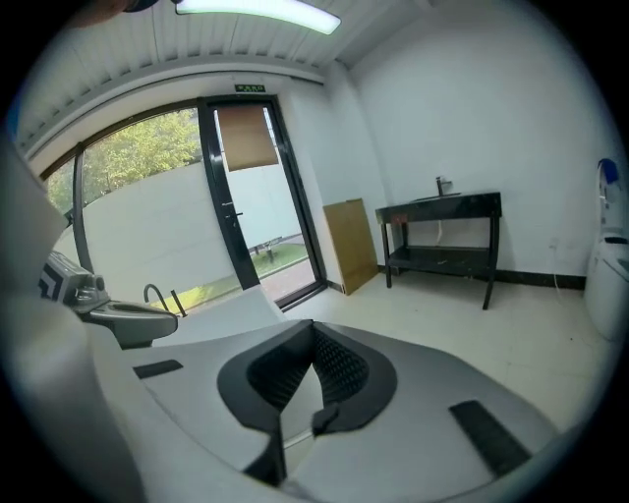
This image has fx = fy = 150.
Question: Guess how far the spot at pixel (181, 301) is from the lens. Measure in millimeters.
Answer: 1201 millimeters.

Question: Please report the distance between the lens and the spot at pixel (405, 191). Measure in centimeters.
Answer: 150.6 centimeters.

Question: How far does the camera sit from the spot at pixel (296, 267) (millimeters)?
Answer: 1885 millimeters.

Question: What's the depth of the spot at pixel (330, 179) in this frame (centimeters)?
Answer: 159.5 centimeters.

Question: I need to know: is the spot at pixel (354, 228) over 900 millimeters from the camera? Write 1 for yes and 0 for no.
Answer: 1

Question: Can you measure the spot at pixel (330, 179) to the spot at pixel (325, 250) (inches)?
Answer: 32.7 inches.

